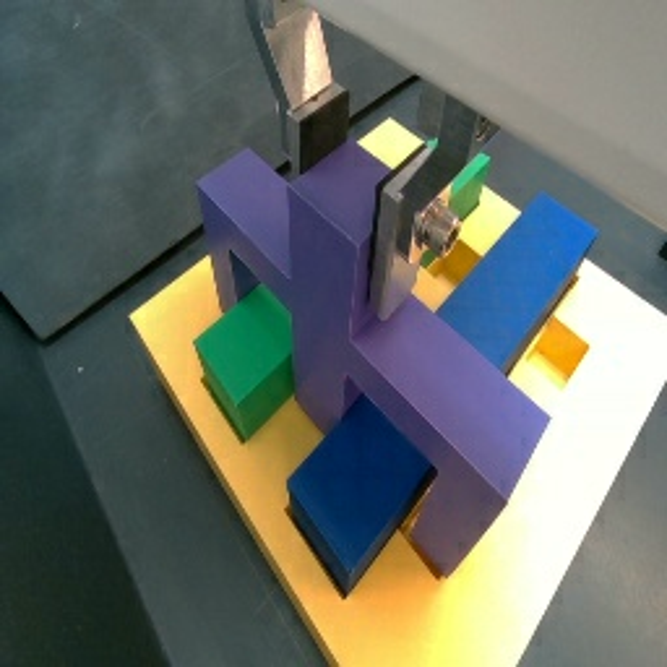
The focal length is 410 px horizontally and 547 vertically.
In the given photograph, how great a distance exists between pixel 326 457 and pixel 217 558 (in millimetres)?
102

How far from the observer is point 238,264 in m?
0.199

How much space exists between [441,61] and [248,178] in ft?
0.431

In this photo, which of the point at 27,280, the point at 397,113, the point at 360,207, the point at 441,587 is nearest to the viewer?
the point at 360,207

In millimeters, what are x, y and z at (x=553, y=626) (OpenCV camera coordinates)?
(119, 114, 210)

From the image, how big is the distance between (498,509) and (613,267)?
0.923 ft

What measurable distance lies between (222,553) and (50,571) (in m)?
0.083

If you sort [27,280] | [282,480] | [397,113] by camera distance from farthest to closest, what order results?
[397,113] > [27,280] > [282,480]

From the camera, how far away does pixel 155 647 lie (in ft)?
0.675

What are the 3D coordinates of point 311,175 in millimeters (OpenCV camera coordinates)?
(-5, -39, 133)

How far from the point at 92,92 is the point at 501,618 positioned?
36.3cm

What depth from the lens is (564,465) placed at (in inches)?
7.64

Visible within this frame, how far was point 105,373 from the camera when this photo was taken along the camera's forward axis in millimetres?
289

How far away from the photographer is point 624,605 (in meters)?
0.214

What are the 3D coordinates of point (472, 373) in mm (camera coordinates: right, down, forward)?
(51, 10, 141)

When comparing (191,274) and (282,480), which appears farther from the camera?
(191,274)

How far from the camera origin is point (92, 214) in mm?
309

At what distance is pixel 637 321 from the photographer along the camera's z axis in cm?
23.3

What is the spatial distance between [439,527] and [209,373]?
0.388ft

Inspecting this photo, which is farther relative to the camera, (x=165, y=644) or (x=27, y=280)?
(x=27, y=280)

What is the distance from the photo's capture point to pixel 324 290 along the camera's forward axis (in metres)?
0.143

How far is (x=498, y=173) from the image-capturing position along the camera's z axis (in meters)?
0.385

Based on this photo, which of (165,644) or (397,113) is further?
(397,113)
